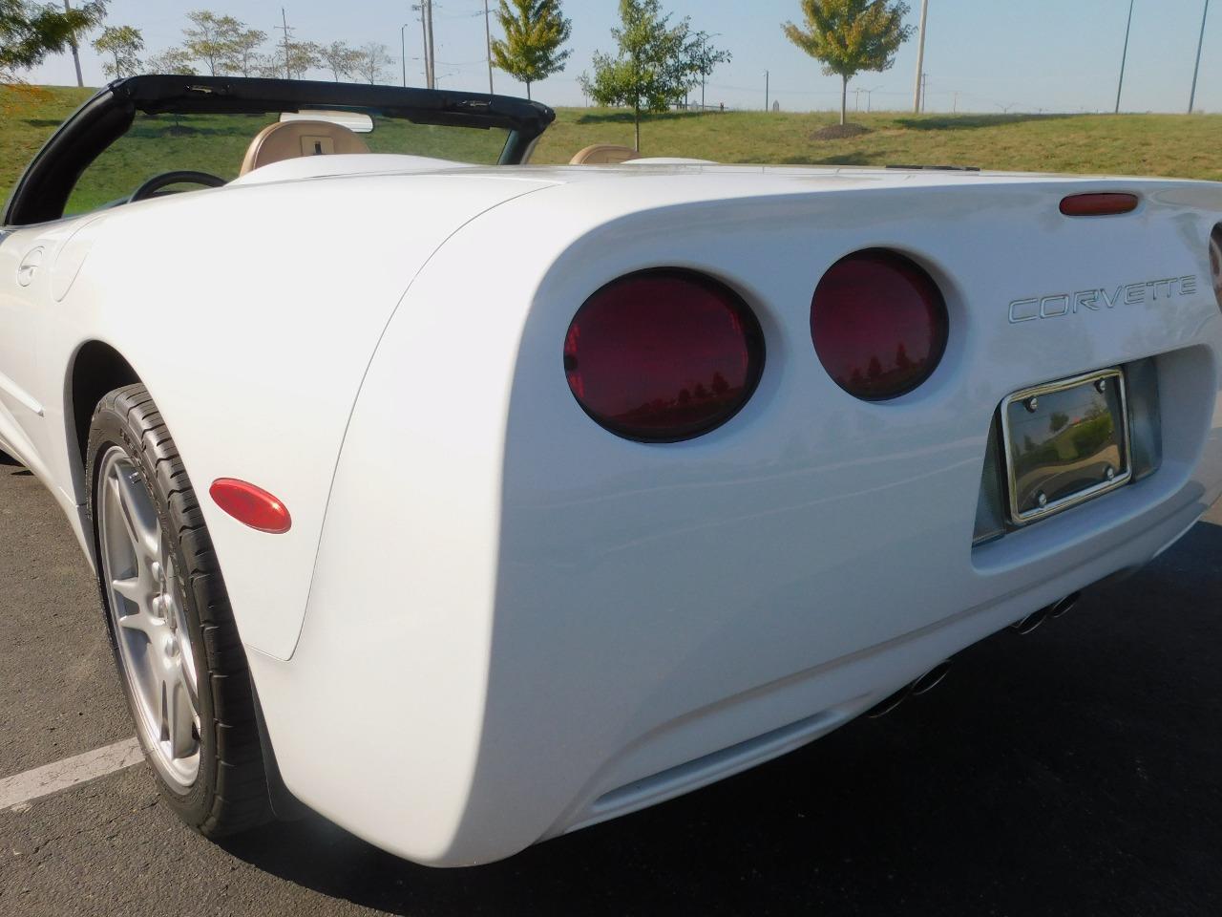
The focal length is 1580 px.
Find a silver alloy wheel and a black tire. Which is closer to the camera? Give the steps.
Silver alloy wheel: pixel (149, 620), depth: about 232.9 cm
Black tire: pixel (206, 624), depth: about 196.5 cm
Depths: 196.5 < 232.9
Closer to the camera: black tire
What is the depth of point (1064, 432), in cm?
215.9
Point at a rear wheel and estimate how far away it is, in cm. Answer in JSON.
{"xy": [171, 620], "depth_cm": 225.1}
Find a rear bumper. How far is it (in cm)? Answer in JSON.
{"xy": [626, 735], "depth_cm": 176.8}
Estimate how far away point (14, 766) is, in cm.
249.5
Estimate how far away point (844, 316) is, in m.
1.870
